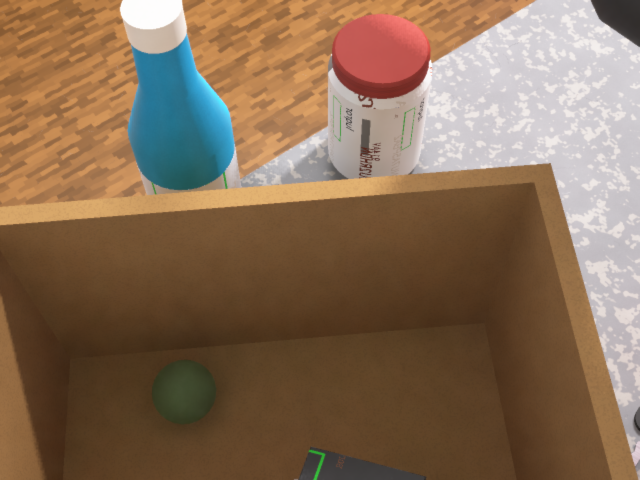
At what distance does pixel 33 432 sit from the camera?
48.6 cm

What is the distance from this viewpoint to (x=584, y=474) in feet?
1.322

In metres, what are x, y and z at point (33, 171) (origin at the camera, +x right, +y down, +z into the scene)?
(-0.564, -0.135, 1.713)

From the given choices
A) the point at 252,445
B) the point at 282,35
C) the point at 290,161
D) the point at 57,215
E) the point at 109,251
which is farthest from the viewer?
the point at 282,35

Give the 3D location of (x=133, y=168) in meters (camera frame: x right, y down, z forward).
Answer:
(-0.367, -0.141, 1.715)

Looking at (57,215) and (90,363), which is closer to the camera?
(57,215)

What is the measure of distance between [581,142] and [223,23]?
1.370 m

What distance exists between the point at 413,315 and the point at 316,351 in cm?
6.9

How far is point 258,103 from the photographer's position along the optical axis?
179.6cm

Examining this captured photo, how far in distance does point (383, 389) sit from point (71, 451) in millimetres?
201

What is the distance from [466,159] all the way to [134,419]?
1.011 ft

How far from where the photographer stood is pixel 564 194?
64.5 centimetres

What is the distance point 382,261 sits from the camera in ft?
1.647

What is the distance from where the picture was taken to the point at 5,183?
169.9 centimetres

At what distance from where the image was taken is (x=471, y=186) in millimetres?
444

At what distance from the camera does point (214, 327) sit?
0.557 metres

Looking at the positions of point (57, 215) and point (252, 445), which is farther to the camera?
point (252, 445)
